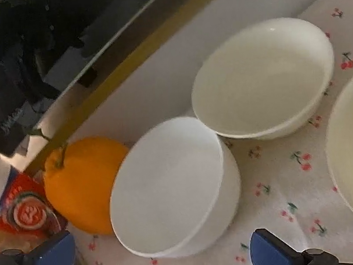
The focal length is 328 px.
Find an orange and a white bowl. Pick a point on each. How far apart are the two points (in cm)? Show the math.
Orange: at (86, 187), depth ≈ 27.3 cm
White bowl: at (175, 187), depth ≈ 27.0 cm
Difference across the image ≈ 7.6 cm
Depth difference = 27.3 − 27.0 = 0.3 cm
Total distance = √(difference across the image² + depth difference²) = √(7.6² + 0.3²) = 7.6 cm
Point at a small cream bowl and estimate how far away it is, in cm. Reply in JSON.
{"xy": [263, 77], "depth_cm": 26.7}
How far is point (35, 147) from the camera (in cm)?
37.1
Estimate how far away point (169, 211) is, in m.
0.266
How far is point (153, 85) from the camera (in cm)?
32.5
